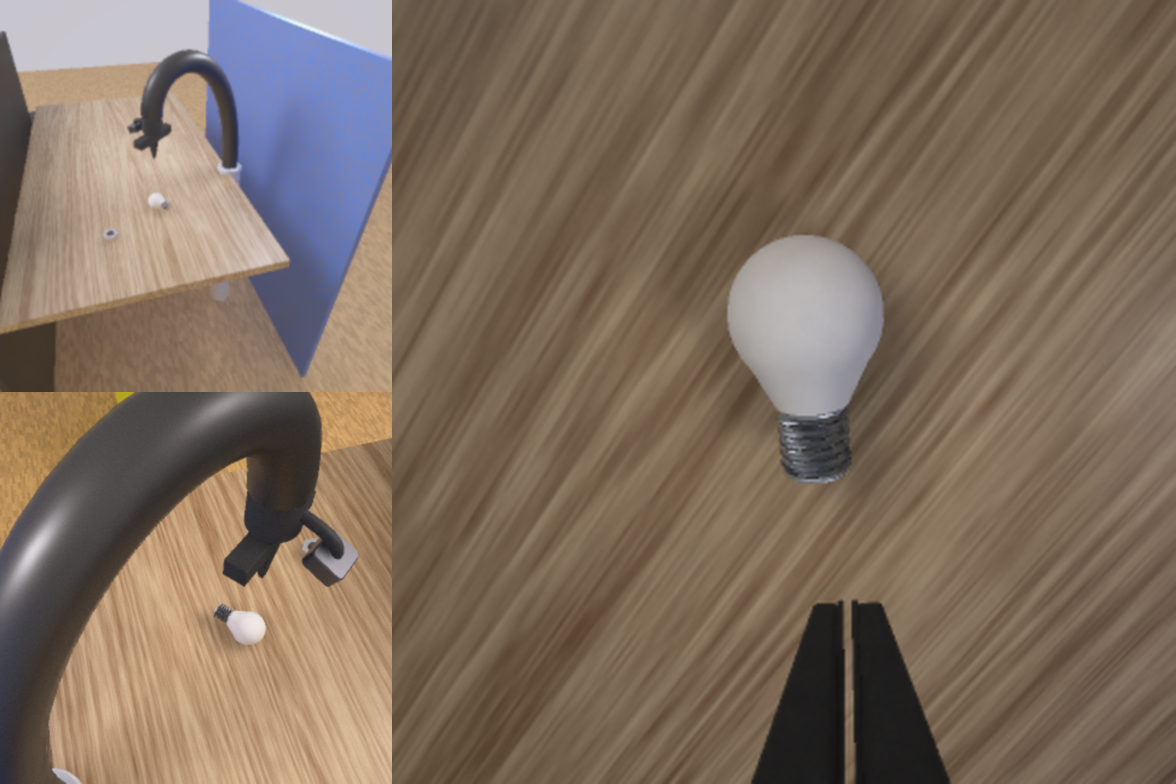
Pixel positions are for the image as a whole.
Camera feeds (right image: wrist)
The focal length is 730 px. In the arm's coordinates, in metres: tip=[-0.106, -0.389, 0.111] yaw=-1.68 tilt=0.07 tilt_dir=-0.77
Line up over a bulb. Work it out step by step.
Bulb: at (806, 344)
Going straight down, the gripper lands at: (825, 330)
Error right in the image ≈ -0.006 m
Error up in the image ≈ -0.005 m
Image right, in the arm's axes = (cos(yaw), sin(yaw)) = (cos(-1.68), sin(-1.68)) = (-0.109, -0.994)
Image up, in the arm's axes = (-sin(yaw), cos(yaw)) = (0.994, -0.109)
Move = error right * image right + error up * image up = -0.006 * (-0.109, -0.994) + (-0.005) * (0.994, -0.109) = (-0.004, 0.007) m
Goal = tip + move = (-0.106, -0.389) + (-0.004, 0.007) = (-0.110, -0.382) m
Length of the move = sqrt((-0.004)^2 + 0.007^2) = 0.008 m
Already lined up (within 0.02 m)? 0.008 < 0.02, so yes
